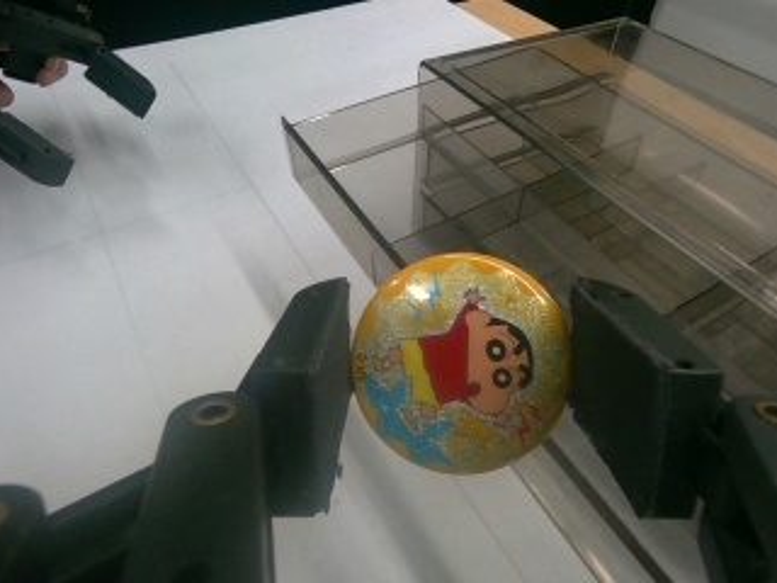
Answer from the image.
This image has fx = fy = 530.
Width across the round yellow glittery badge near (460, 351), please. No need to be exact.
=> I'd say 0.04 m.
Depth reading at the round yellow glittery badge near (460, 351)? No need to be exact.
=> Its depth is about 0.09 m.
